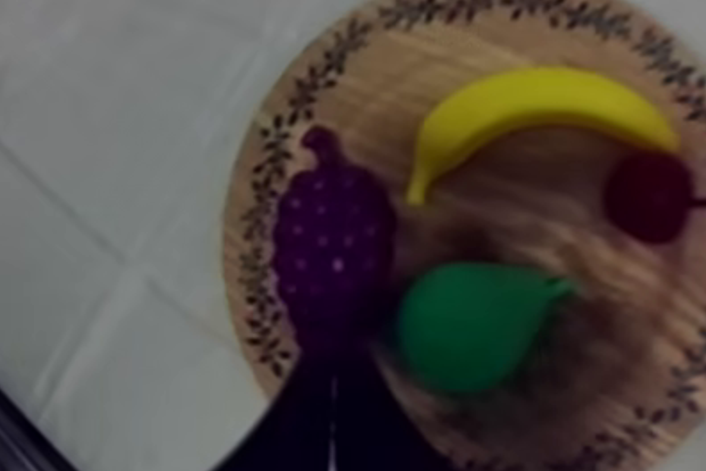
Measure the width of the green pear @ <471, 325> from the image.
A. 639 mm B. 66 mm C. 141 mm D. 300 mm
B. 66 mm
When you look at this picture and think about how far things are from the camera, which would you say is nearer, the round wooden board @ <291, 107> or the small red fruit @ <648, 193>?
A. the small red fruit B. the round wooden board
A. the small red fruit
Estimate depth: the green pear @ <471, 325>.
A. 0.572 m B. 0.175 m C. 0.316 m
C. 0.316 m
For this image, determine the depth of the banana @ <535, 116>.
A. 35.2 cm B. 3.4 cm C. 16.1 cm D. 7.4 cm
A. 35.2 cm
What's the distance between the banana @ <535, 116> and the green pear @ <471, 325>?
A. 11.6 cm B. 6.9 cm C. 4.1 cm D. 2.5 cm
A. 11.6 cm
